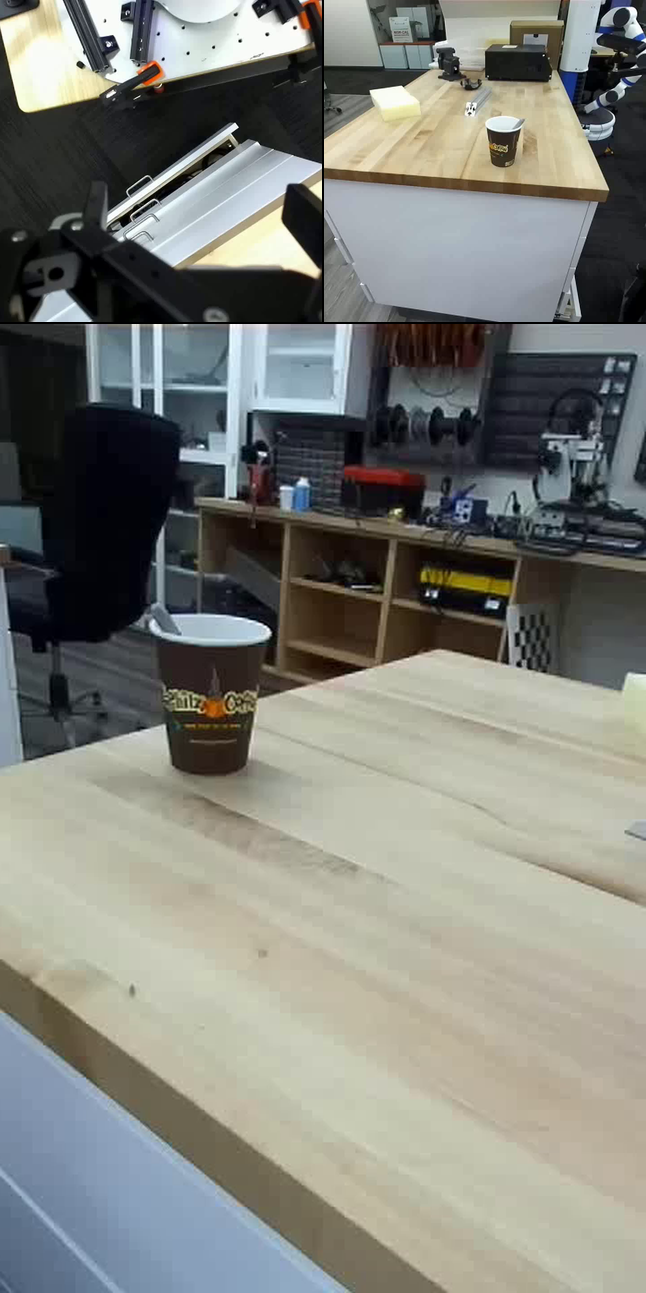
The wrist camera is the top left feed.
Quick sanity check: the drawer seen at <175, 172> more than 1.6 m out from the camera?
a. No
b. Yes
a. No
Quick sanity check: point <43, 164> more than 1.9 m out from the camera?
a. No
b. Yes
a. No
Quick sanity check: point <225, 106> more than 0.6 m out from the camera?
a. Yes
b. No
a. Yes
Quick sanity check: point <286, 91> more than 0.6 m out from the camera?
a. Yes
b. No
a. Yes
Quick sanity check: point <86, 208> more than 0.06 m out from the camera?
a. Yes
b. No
a. Yes
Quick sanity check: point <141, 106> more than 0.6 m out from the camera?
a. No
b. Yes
b. Yes
